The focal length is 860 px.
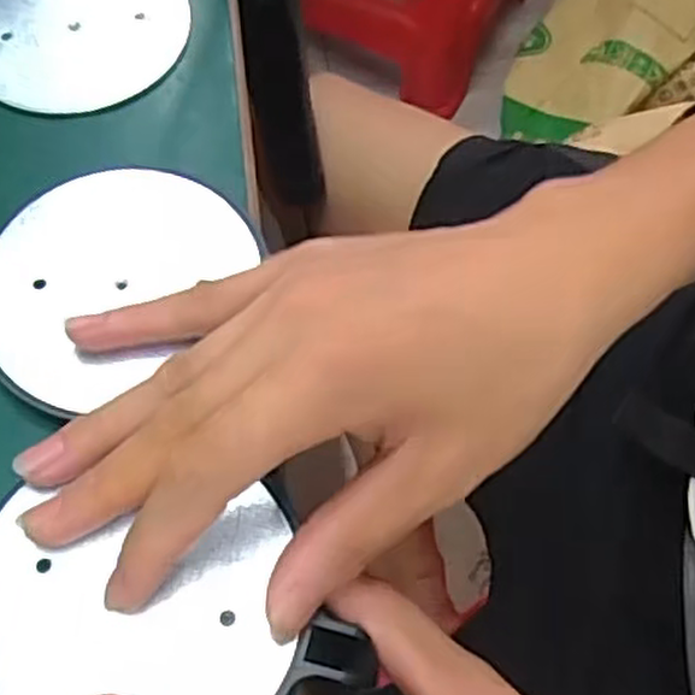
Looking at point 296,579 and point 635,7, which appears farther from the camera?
point 635,7

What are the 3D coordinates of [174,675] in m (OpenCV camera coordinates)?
(-0.048, 0.089, 0.232)

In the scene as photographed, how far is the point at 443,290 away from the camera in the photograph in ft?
0.779

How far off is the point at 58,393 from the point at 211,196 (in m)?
0.088

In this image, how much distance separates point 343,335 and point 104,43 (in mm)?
202

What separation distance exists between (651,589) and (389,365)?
0.276 metres

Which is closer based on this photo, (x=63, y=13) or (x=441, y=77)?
(x=63, y=13)

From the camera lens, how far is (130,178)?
305 millimetres

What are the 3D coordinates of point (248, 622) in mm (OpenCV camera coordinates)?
(-28, 76, 239)

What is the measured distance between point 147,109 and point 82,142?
0.029 metres

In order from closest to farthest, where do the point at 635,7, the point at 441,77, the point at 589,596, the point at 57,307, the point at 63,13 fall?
the point at 57,307, the point at 63,13, the point at 589,596, the point at 635,7, the point at 441,77

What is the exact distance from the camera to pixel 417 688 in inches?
9.08

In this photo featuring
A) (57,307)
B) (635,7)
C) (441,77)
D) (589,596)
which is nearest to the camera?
(57,307)

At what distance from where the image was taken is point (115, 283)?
0.285m

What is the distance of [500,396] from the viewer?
232 millimetres

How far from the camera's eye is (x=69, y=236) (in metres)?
0.291

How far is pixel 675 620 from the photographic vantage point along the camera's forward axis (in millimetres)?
427

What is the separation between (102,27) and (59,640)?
24.6 cm

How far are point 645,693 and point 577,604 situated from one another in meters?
0.048

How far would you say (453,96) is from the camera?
1.312 m

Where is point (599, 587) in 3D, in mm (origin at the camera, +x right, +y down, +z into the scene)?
(122, 118, 437)

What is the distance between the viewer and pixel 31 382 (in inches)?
10.82

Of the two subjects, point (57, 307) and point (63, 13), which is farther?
point (63, 13)
